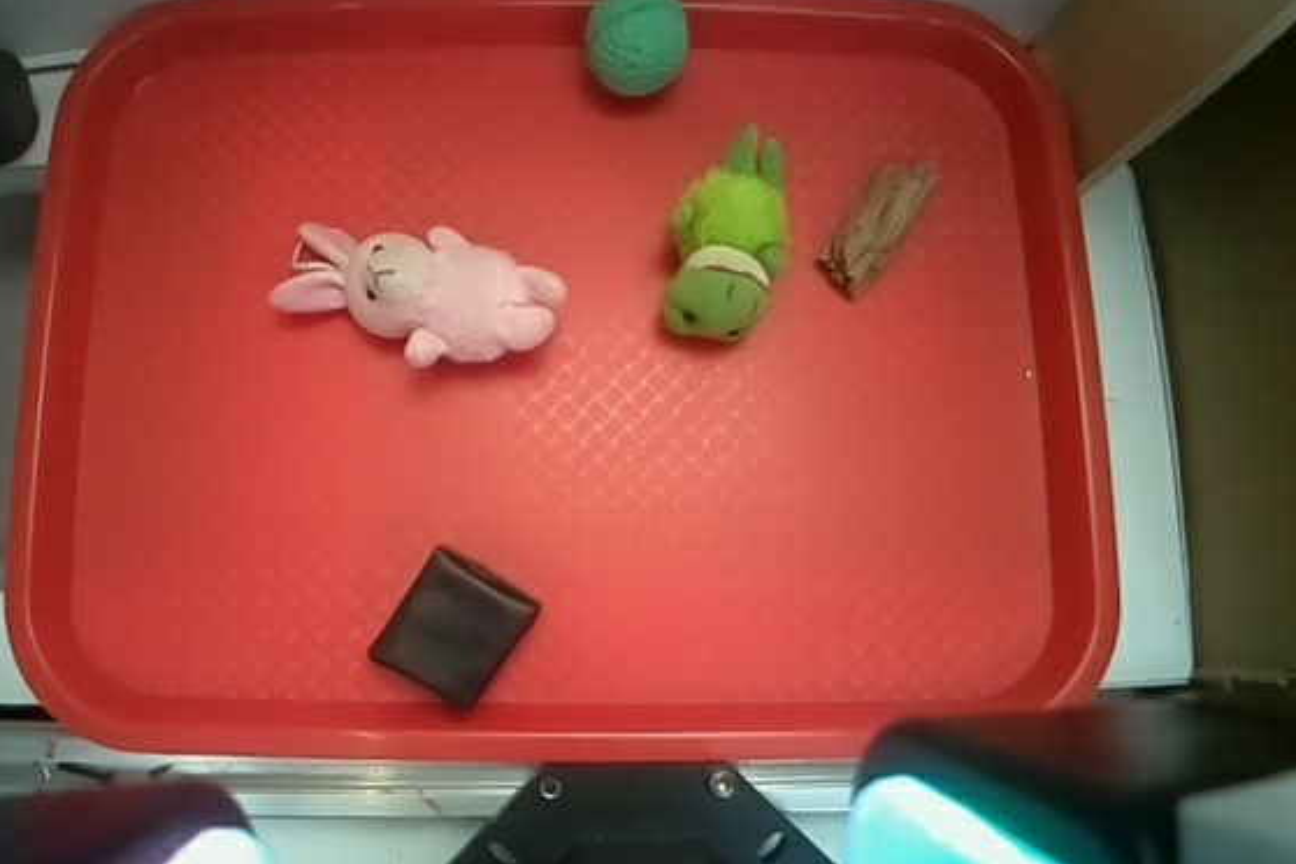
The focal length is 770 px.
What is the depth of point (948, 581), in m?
0.288
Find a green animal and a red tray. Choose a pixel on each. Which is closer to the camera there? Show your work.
Green animal: at (728, 265), depth ~ 26.1 cm
Red tray: at (841, 560), depth ~ 28.8 cm
Comparison: 26.1 < 28.8
Closer: green animal
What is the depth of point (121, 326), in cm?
29.2
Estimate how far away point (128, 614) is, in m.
0.282
